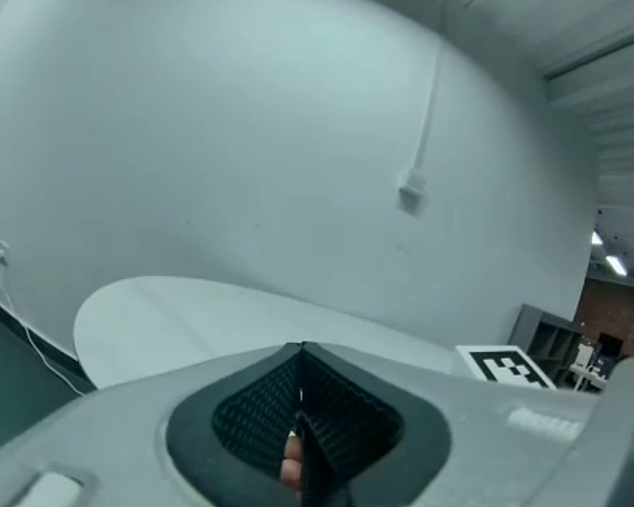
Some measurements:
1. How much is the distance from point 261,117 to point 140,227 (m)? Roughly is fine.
0.61 m
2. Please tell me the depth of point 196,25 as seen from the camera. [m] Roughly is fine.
0.63 m
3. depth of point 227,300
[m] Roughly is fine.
0.64 m
